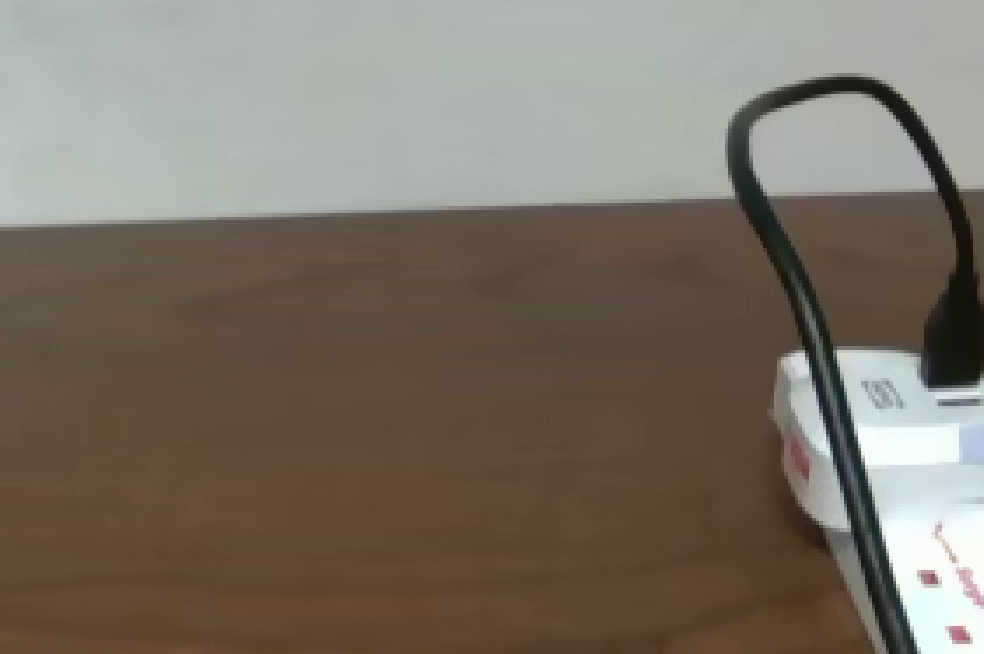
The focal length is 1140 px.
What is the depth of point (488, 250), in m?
0.572
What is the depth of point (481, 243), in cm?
58.1
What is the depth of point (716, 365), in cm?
46.3
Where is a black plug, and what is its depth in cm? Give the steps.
Location: (957, 313)
Opposite edges: (954, 274), (954, 386)
Size in the image = 386 − 274 = 112 px
Actual size ≈ 3.3 cm
Distance from the camera = focal length × actual size / size in the image = 1140 × 3.3 / 112 = 33.6 cm
